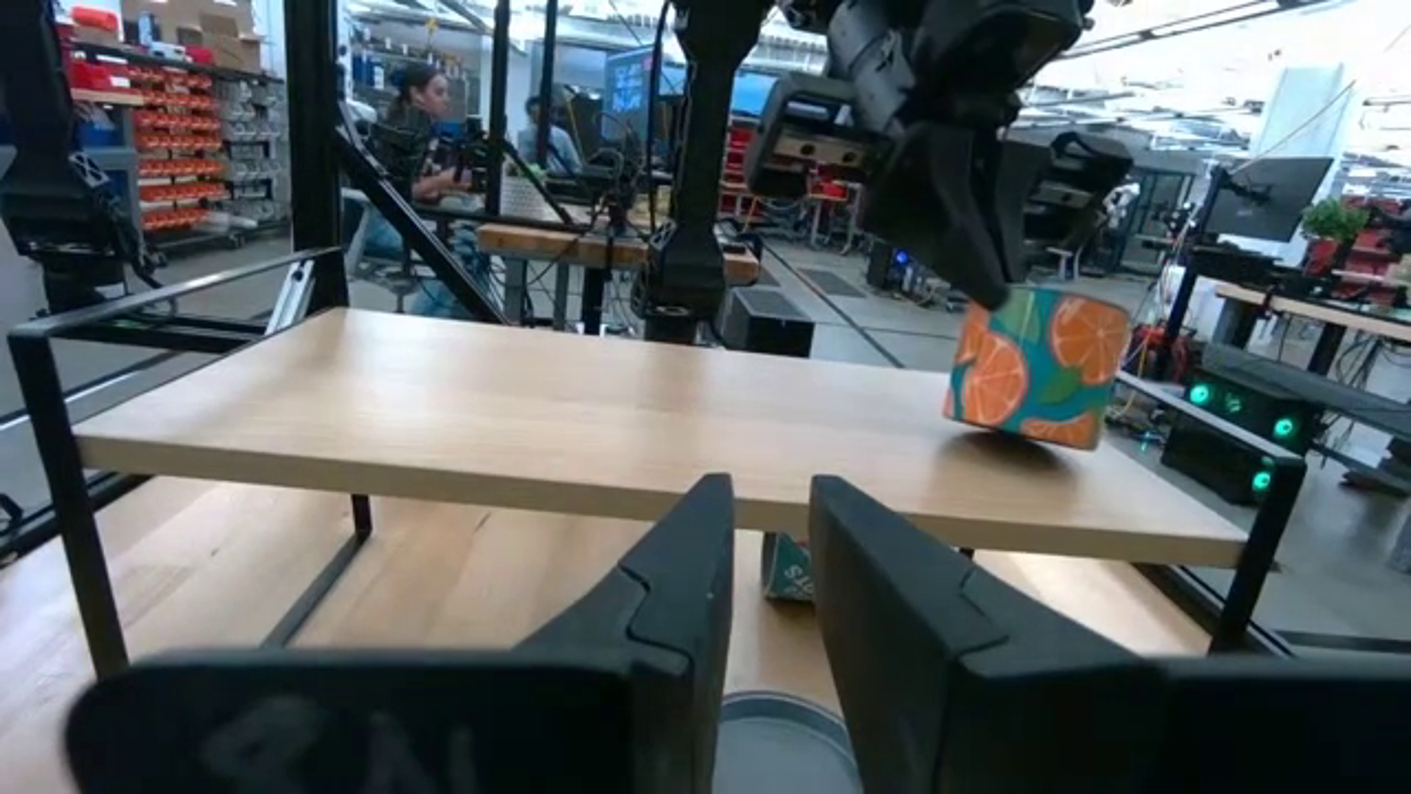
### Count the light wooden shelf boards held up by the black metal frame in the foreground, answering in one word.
One

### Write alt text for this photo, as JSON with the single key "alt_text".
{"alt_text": "Wrist-camera view of a robot workshop, with a black robot arm holding a citrus-patterned container over a light wooden shelf."}

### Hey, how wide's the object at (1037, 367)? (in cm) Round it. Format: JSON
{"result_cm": 6}

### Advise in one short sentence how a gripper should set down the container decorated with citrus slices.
Lower it gently until its base rests flat on the shelf, then open the jaws slowly.

